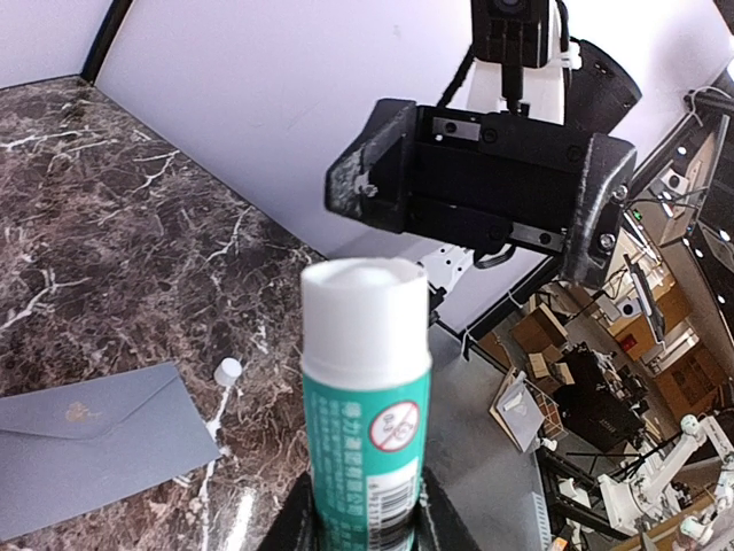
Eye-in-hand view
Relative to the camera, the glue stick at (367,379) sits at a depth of 5.8 cm.
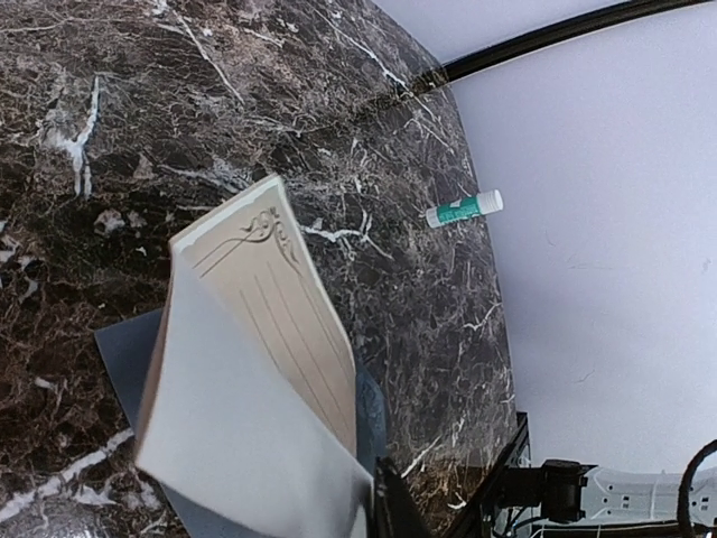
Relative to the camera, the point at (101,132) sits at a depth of 16.2 cm.
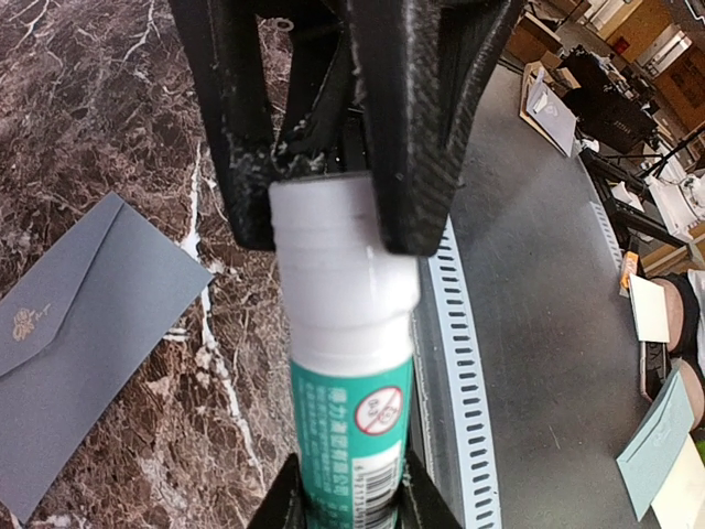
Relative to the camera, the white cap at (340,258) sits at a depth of 5.4 cm.
